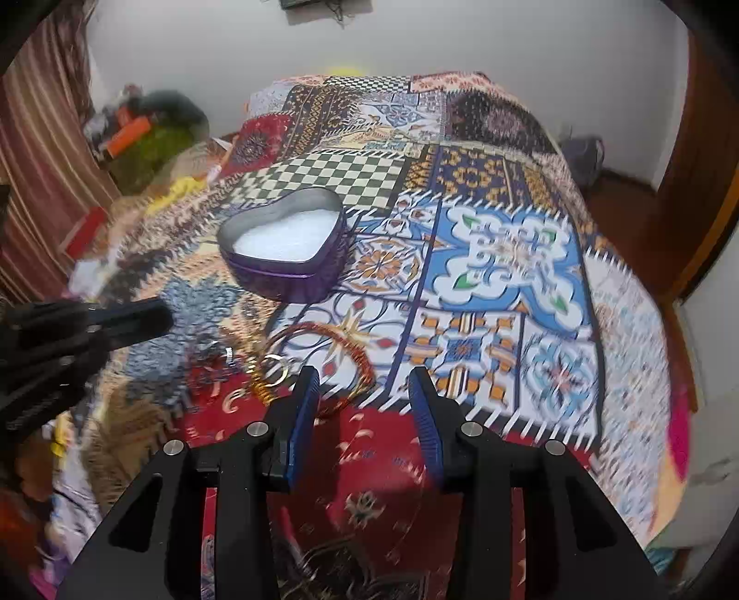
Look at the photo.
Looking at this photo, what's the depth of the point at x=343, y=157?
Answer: That's 0.305 metres.
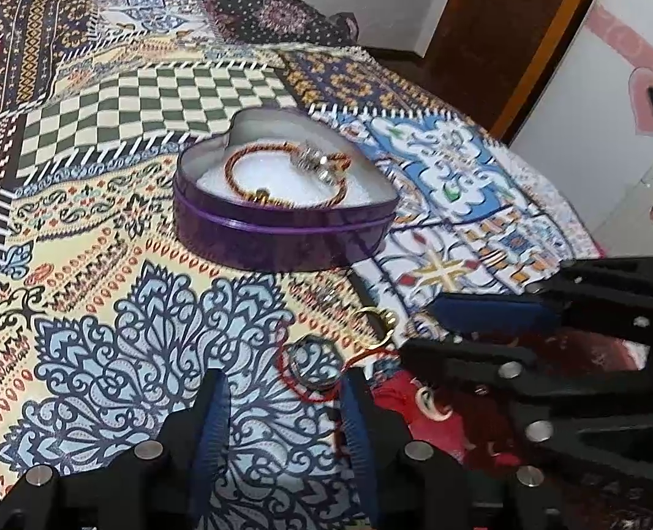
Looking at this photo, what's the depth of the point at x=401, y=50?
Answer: That's 1.992 metres.
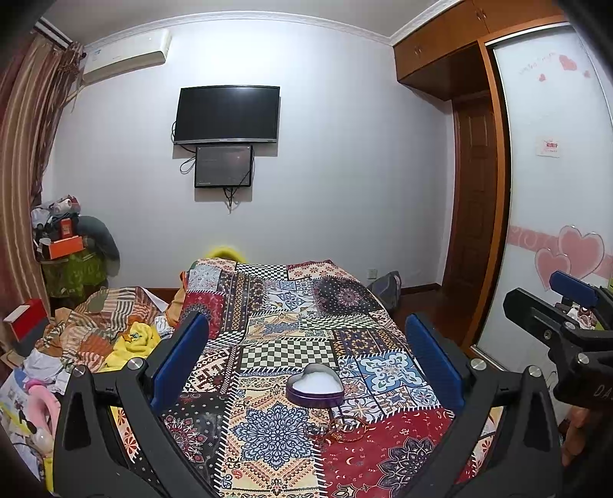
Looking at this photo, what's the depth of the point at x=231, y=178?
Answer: That's 1.471 metres.
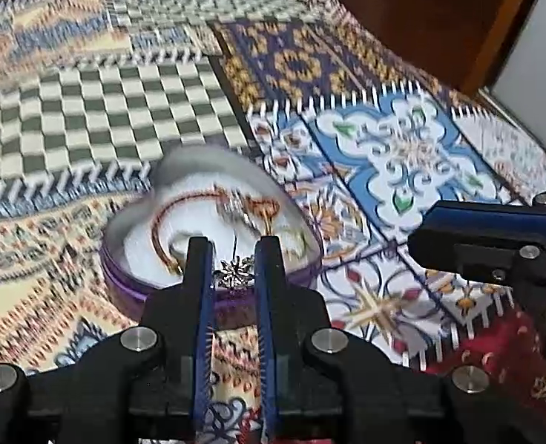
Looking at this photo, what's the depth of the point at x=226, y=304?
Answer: That's 0.194 metres.
